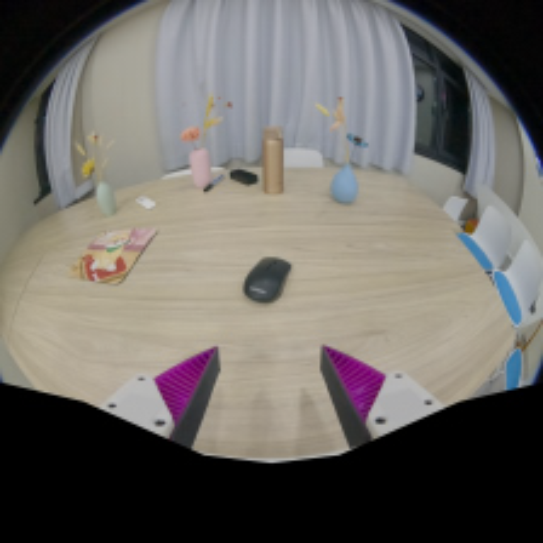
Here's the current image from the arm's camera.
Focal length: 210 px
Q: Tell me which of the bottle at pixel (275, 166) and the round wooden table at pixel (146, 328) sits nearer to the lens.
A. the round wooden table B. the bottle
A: A
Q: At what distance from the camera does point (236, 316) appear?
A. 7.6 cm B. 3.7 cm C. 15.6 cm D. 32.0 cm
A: D
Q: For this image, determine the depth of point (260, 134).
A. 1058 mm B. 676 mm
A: A
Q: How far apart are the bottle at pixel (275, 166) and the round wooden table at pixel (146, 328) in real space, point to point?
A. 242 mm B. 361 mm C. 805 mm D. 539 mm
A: D
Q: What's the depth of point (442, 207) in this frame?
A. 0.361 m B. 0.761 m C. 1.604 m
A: C
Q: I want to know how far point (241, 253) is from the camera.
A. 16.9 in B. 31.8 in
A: A
